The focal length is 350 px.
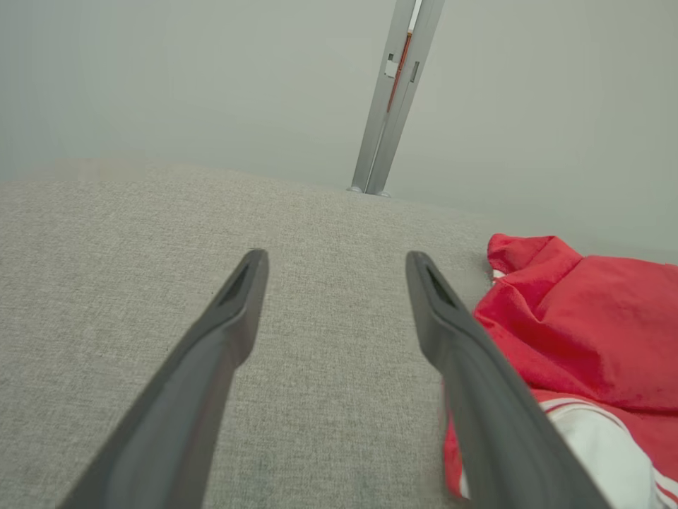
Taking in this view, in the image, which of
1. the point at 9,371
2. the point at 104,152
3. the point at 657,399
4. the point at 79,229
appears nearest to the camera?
the point at 9,371

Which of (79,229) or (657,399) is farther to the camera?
(79,229)

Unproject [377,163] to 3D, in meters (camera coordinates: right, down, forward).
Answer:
(0.079, -0.190, 0.716)

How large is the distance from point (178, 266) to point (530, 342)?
246 mm

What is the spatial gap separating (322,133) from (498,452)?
26.65 inches

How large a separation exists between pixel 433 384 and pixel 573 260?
6.02 inches

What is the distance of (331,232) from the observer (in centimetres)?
32.0

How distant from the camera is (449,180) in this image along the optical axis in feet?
2.433

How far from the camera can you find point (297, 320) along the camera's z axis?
228mm

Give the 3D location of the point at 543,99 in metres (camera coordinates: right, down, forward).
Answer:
(0.387, -0.294, 0.649)

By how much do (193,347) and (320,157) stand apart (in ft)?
2.195

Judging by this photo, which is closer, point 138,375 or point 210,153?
point 138,375

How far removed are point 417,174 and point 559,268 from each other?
50.3 centimetres

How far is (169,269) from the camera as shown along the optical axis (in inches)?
9.46

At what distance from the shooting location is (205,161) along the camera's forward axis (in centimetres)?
69.6

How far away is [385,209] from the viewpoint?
39.5 centimetres

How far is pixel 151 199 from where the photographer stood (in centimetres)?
31.3

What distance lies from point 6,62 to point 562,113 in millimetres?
1053

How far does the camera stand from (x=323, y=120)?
660 mm

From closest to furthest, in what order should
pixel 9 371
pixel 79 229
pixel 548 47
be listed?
pixel 9 371
pixel 79 229
pixel 548 47

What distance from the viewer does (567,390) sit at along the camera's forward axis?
208 millimetres

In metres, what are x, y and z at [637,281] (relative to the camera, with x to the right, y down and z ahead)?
(0.211, 0.019, 0.246)

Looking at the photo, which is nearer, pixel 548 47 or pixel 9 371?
pixel 9 371
